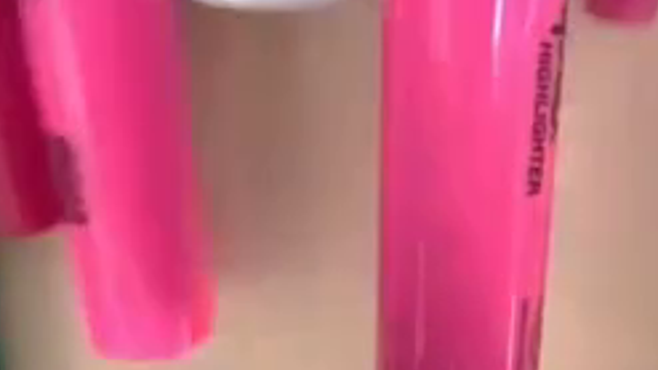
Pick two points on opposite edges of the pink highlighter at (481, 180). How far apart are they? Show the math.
True span ≈ 1.6 cm
Endpoints: (385, 179), (553, 181)
Apparent span = √((553 - 385)² + (181 - 179)²) = 168 px
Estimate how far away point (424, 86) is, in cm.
8.0
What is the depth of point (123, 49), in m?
0.099
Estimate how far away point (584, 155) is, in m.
0.125
